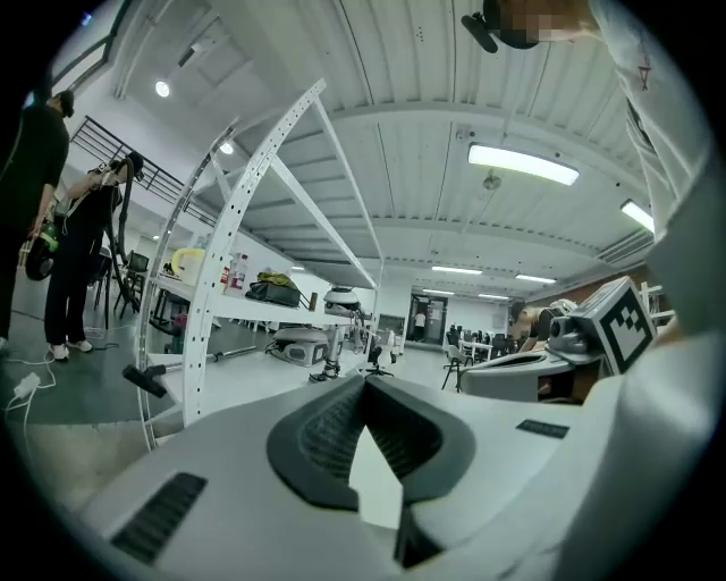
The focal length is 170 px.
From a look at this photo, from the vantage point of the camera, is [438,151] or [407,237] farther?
[407,237]

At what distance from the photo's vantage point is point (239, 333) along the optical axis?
2795 millimetres

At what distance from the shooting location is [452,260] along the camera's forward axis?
4109 millimetres

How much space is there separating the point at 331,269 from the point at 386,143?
1.525 m

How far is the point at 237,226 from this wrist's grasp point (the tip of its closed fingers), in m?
0.422

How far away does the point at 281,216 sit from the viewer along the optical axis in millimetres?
724

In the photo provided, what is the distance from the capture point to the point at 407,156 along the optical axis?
1.651 meters

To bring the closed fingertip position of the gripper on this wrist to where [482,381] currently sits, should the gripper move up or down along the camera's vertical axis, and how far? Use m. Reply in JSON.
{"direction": "down", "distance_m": 0.028}

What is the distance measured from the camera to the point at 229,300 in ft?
1.120

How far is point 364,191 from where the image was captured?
2394 millimetres

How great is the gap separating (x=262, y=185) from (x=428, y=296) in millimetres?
5222

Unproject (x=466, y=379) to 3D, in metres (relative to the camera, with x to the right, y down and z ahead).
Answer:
(0.097, 0.084, 0.131)

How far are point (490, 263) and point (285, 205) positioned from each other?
16.108ft

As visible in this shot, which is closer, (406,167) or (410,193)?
(406,167)

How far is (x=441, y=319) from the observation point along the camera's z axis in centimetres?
488.1

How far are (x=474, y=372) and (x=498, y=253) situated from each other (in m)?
4.453

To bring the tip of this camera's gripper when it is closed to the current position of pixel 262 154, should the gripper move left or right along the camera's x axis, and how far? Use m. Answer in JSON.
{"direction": "left", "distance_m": 0.267}

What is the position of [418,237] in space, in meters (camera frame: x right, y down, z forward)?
(1.213, -1.075, 3.464)

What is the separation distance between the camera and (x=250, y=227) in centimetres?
90.2

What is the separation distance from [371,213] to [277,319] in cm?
287.1

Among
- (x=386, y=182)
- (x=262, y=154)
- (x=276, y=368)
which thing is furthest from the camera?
(x=386, y=182)

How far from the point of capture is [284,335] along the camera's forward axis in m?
1.133

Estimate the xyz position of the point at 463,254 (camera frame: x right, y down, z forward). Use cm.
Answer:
(247.2, -80.7, 373.7)

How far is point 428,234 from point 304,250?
112.35 inches

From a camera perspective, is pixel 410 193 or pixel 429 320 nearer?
pixel 410 193

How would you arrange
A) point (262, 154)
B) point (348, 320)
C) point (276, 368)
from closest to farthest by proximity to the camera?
point (262, 154) → point (276, 368) → point (348, 320)

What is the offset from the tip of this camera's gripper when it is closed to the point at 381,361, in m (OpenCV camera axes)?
(0.064, 0.203, 0.456)
